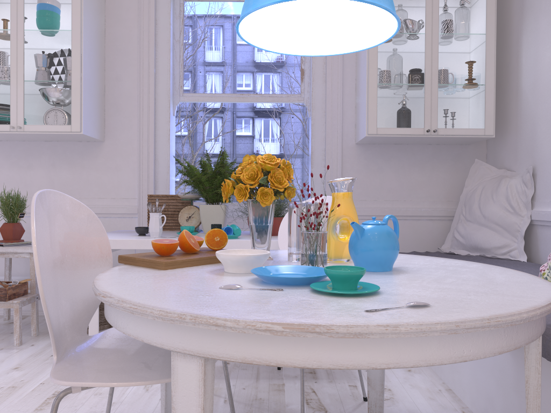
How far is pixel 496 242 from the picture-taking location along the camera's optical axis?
2.87m

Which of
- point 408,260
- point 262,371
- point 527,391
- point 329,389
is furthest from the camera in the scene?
point 262,371

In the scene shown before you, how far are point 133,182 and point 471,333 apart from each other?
297 cm

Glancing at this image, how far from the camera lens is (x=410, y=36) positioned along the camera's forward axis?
3019 millimetres

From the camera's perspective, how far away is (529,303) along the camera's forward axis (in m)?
0.90

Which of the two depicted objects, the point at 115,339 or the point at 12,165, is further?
the point at 12,165

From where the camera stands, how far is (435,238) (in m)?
3.43

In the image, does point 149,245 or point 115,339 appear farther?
point 149,245

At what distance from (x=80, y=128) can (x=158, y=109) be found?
609 millimetres

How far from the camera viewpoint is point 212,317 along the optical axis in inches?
30.5

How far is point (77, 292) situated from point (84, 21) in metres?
2.36

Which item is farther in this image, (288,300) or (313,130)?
(313,130)

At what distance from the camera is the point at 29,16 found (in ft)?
9.87

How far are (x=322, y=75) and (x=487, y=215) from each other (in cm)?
148

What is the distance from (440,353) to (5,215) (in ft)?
9.39

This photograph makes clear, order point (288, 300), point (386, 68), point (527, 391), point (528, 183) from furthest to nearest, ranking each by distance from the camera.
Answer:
1. point (386, 68)
2. point (528, 183)
3. point (527, 391)
4. point (288, 300)

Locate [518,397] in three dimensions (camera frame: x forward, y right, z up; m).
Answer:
(1.51, 0.77, -0.61)

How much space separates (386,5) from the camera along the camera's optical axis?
1.49 m

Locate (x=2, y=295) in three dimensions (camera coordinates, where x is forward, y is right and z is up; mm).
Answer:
(2623, -1501, -490)

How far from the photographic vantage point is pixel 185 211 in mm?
2972

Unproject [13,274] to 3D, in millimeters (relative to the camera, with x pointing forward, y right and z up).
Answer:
(3422, -1878, -488)

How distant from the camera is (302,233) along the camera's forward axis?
130 cm

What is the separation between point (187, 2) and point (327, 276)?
3.08 meters
